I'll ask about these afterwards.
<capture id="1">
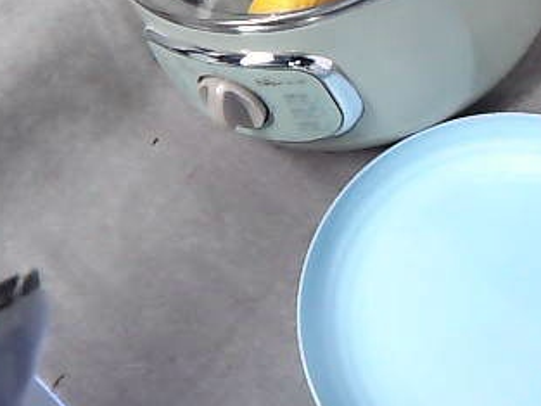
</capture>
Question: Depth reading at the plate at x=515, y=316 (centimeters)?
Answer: 38.0 cm

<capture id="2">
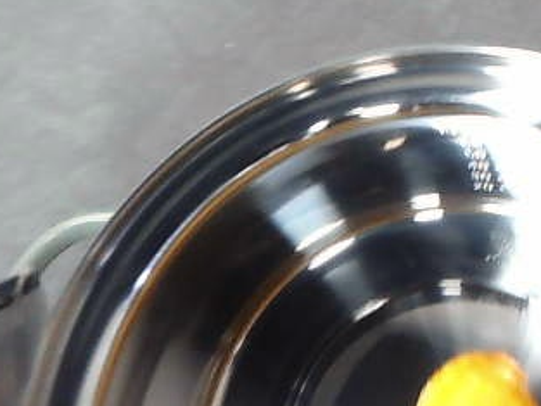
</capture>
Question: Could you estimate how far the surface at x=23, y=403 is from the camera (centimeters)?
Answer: 12.6 cm

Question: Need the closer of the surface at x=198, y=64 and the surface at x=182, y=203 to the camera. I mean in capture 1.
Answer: the surface at x=198, y=64

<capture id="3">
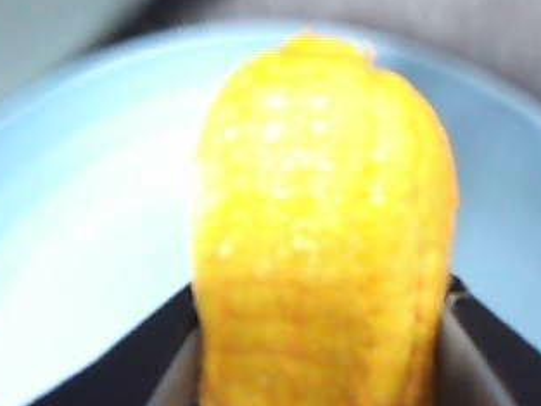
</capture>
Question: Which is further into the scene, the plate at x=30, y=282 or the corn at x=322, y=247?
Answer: the plate

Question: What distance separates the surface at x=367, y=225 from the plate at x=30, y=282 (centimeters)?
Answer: 12.2 cm

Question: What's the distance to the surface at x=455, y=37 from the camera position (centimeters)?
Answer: 18.9 cm

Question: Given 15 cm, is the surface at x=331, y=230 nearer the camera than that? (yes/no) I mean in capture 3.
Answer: yes

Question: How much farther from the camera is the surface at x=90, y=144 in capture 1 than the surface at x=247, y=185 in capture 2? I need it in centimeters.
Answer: 25.9 cm

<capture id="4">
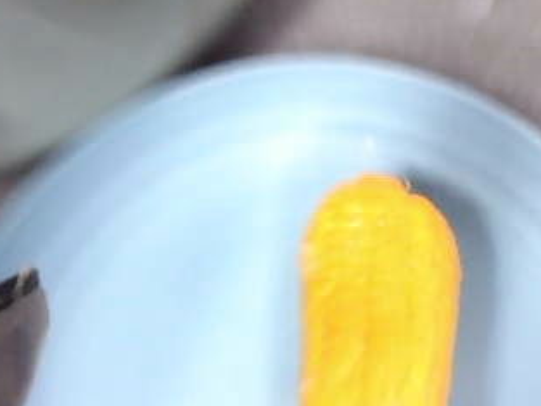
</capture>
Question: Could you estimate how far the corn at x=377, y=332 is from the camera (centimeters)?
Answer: 18.8 cm

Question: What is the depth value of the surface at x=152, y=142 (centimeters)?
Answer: 24.1 cm

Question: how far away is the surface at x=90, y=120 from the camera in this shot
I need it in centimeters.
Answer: 23.2 cm

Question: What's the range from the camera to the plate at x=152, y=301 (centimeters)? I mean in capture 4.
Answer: 24.1 cm

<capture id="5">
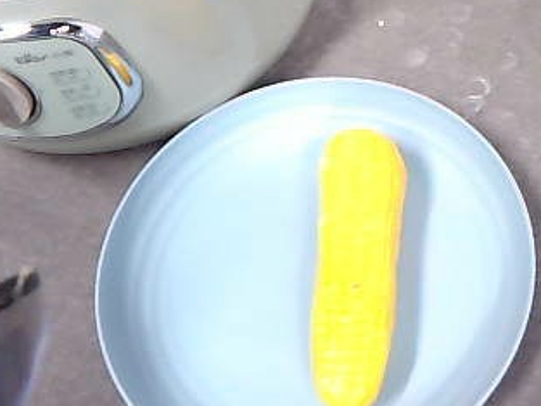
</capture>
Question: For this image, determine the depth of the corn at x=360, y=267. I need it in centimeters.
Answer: 33.1 cm

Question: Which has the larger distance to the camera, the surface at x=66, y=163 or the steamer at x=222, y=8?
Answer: the surface at x=66, y=163

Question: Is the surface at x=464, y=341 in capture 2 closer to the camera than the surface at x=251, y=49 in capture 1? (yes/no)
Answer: yes

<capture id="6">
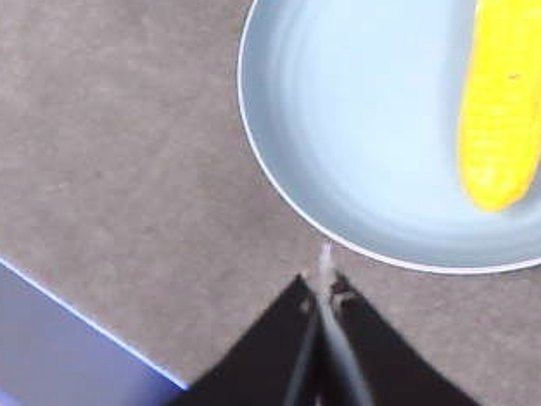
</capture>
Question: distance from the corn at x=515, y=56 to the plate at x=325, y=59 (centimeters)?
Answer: 9.6 cm

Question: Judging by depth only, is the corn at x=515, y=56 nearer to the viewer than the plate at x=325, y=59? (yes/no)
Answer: yes

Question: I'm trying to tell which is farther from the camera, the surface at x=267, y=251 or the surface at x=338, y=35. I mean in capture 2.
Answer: the surface at x=338, y=35

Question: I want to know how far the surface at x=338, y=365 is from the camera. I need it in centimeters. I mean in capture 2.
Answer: 32.2 cm

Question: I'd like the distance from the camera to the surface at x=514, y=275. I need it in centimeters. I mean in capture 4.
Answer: 21.6 cm

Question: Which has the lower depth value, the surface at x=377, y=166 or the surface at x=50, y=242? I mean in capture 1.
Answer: the surface at x=377, y=166

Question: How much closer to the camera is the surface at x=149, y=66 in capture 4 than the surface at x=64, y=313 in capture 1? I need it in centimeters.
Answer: 25.9 cm

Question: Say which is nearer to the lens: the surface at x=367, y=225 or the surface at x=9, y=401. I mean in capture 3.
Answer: the surface at x=367, y=225

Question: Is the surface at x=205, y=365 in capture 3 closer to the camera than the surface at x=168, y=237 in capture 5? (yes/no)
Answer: yes

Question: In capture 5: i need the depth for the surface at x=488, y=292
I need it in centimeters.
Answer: 34.5 cm

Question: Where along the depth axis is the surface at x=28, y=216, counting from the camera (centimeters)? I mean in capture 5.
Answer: 43.0 cm

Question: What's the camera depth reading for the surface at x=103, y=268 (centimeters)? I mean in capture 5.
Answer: 37.5 cm

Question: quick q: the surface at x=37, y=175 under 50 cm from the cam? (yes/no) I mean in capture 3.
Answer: yes

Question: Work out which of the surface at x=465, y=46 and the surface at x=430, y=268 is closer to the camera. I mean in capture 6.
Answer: the surface at x=430, y=268

